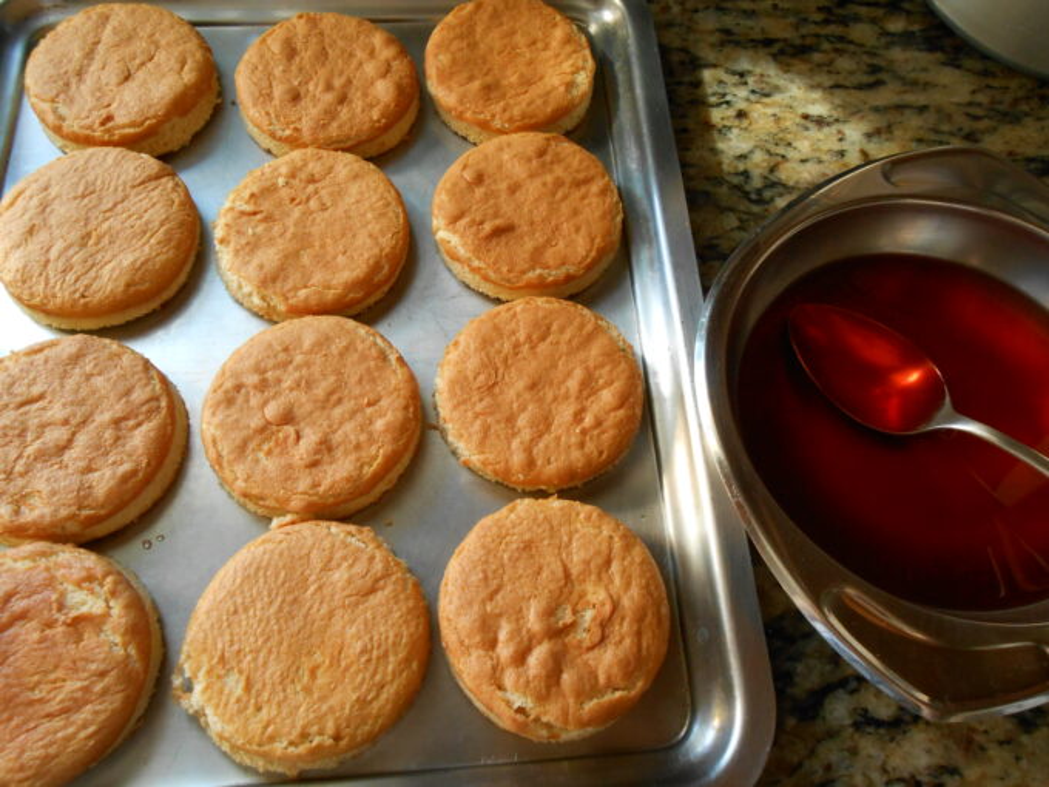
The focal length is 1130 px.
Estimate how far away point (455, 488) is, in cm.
36.0
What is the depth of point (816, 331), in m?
0.331
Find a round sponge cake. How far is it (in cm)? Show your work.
Position in the image: (304, 648)
Opposite edges: (212, 738), (397, 559)
Apparent size = √((397 - 212)² + (738 - 559)²) = 257 px
Physical size ≈ 7.3 cm
Distance = focal length × physical size / apparent size = 1130 × 7.3 / 257 = 32.1 cm
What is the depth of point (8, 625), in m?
0.315
